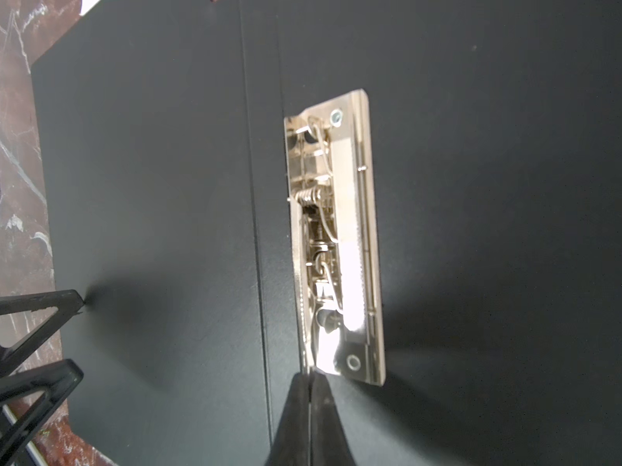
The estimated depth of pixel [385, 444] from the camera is 0.103 m.
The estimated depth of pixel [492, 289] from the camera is 0.085 m.
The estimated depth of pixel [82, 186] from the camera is 0.201 m.
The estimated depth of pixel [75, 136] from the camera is 0.202 m.
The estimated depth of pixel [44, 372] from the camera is 0.135 m.
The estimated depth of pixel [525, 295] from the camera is 0.081 m.
